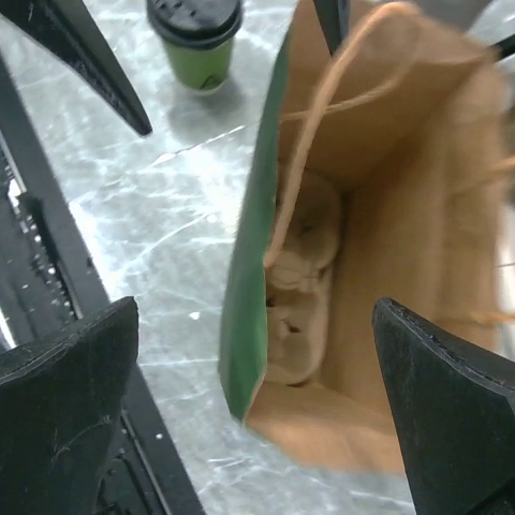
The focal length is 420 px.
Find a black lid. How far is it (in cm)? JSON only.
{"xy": [200, 24], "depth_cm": 37.6}
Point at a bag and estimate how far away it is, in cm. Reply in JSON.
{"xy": [381, 138], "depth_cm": 33.5}
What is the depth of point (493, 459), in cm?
7.0
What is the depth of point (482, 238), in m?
0.221
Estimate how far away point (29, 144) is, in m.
0.463
